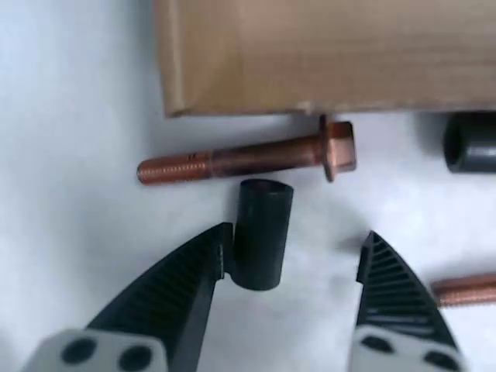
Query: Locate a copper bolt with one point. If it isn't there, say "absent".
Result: [248, 159]
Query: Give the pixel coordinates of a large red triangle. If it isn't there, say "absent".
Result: absent
